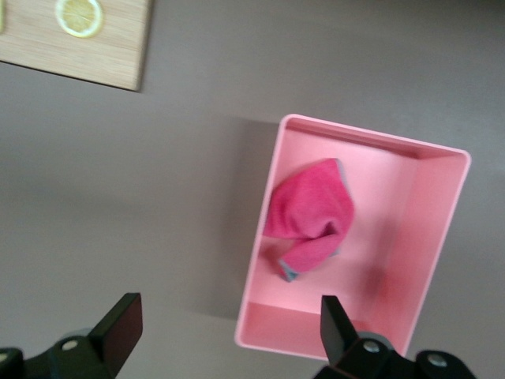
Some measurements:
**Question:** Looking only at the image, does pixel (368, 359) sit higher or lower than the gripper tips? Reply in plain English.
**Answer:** Pixel (368, 359) is lower in the image.

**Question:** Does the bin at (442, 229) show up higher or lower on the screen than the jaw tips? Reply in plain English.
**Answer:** In the photo, the bin at (442, 229) appears higher than the jaw tips.

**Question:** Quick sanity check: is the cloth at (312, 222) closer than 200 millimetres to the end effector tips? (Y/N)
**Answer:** N.

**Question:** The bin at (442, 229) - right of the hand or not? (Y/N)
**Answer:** Y.

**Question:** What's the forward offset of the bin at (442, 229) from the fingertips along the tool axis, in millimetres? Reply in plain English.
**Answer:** Along where the gripper points, the separation between its tips and the bin at (442, 229) is 237 millimetres.

